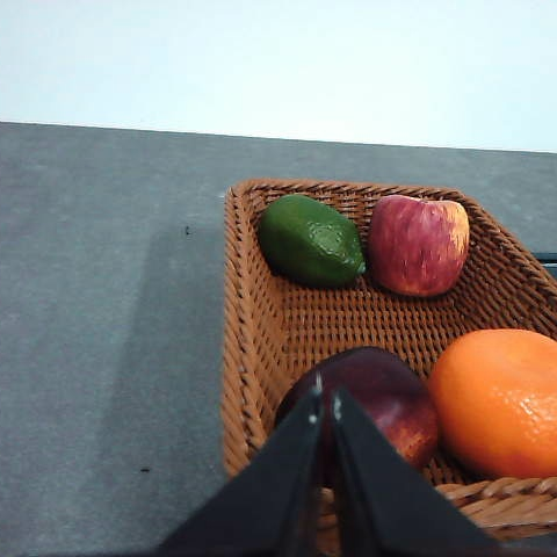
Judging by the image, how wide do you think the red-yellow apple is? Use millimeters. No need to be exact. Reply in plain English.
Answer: My estimate is 67 mm.
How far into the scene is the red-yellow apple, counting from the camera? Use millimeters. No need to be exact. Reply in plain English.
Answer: Maybe 341 mm.
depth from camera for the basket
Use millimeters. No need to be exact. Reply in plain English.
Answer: Maybe 227 mm.
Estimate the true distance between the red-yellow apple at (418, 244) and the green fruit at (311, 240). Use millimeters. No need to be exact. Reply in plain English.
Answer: Somewhere around 70 mm.
